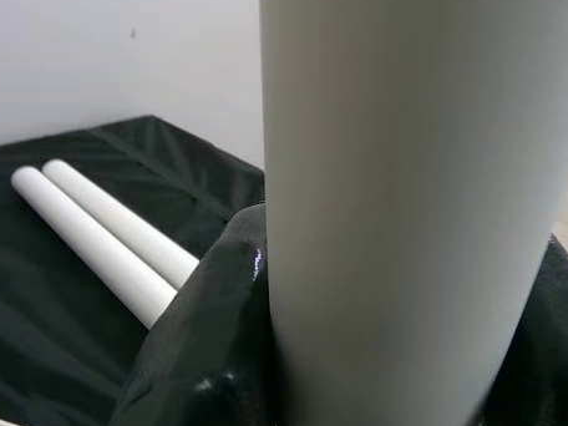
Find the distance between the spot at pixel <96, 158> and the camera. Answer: 0.631 m
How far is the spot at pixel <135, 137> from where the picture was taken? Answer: 0.705 m
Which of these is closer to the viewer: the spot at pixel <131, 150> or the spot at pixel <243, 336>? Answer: the spot at pixel <243, 336>
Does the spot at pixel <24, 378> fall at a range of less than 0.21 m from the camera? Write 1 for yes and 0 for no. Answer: 0
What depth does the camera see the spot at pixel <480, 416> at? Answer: 0.067 m
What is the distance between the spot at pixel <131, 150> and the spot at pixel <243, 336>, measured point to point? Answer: 0.647 m
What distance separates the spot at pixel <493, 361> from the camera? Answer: 0.061 m
